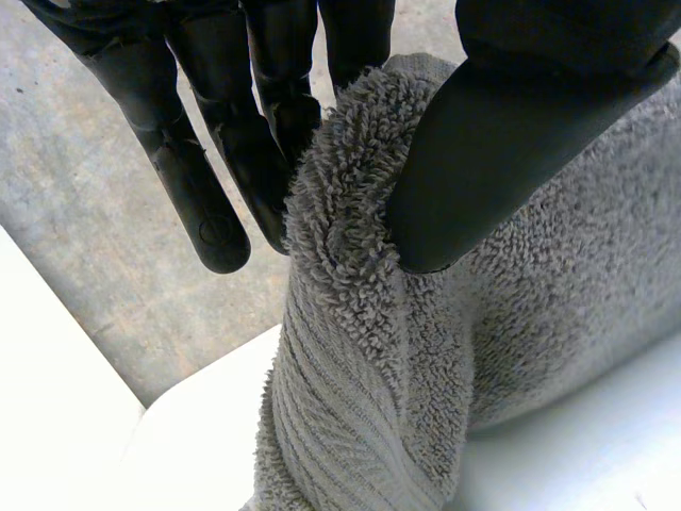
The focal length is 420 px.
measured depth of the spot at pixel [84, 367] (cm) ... 56.6
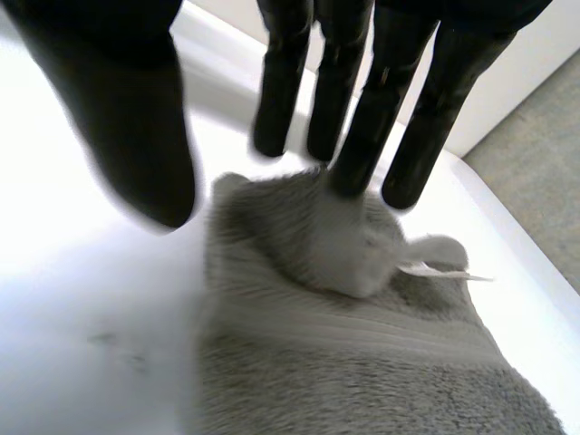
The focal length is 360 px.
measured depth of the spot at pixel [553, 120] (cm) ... 68.4
